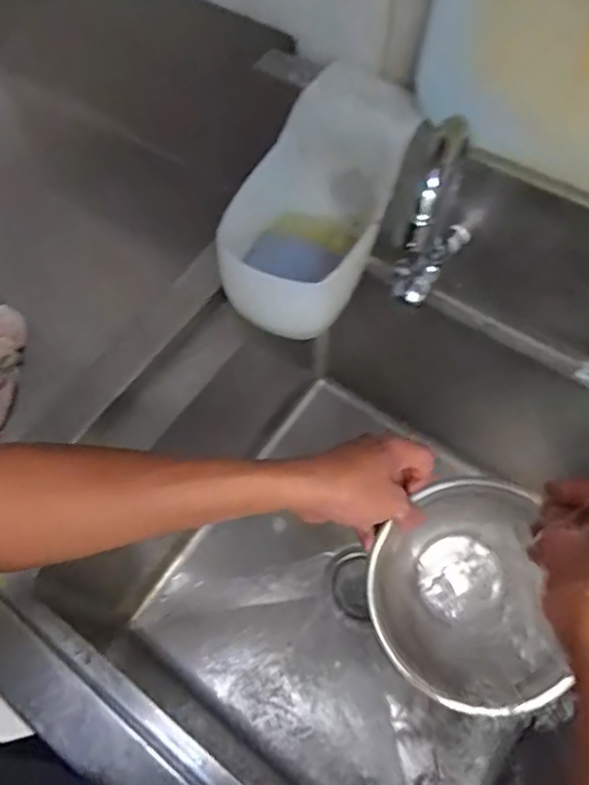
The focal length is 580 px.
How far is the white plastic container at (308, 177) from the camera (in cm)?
57.1
